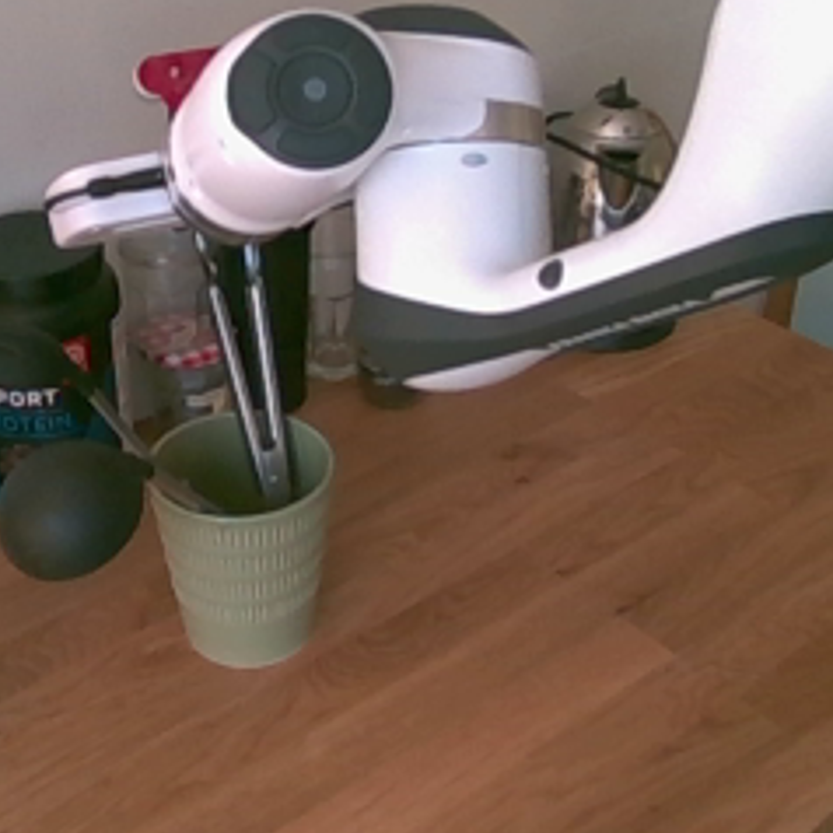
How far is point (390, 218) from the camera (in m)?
0.656
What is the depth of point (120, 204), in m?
0.753
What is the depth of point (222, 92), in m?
0.609
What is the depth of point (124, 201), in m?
0.754
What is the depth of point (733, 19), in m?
0.508
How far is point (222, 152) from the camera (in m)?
0.618
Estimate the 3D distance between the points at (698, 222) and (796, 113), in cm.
6.0
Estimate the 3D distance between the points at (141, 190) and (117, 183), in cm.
1.4
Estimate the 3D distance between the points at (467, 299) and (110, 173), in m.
0.226
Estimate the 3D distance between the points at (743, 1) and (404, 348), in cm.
22.4
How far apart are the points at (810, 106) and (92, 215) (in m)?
0.390
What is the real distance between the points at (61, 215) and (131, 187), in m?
0.056
